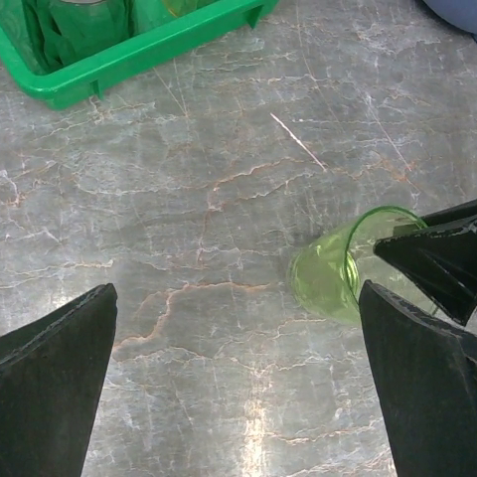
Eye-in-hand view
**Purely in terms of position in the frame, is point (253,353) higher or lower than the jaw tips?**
lower

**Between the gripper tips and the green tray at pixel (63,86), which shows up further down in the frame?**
the gripper tips

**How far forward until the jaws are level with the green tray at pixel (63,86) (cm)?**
~17 centimeters

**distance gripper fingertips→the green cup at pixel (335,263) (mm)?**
~131 millimeters

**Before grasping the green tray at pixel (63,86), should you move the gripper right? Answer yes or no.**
no

